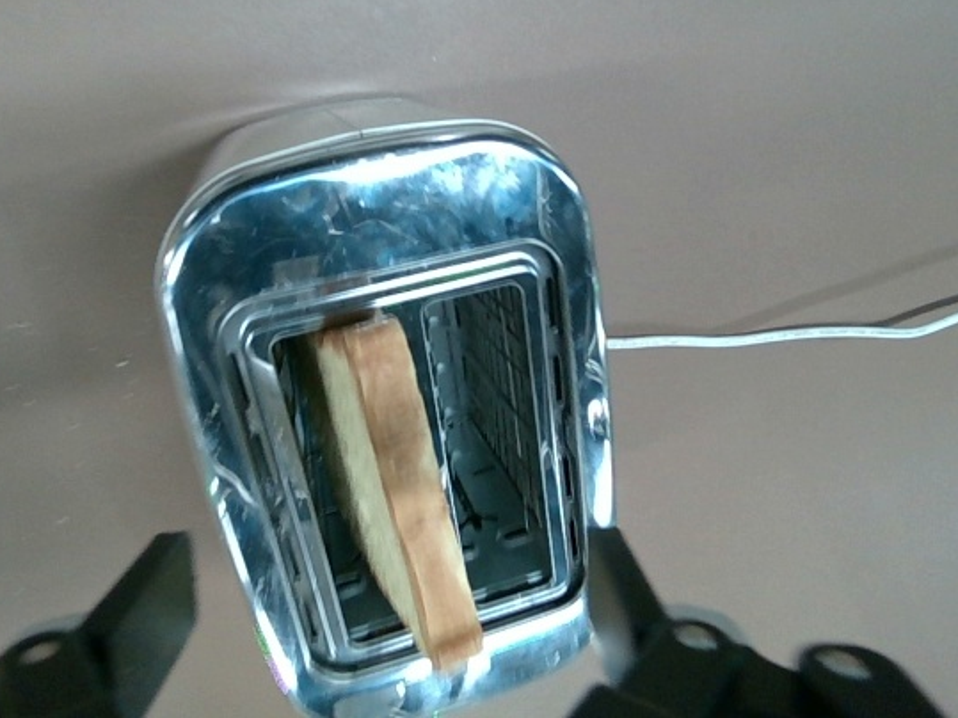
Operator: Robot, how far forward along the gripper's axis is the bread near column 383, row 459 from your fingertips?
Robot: Around 4.3 centimeters.
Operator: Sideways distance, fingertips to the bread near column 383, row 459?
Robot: 0.5 centimeters to the left.
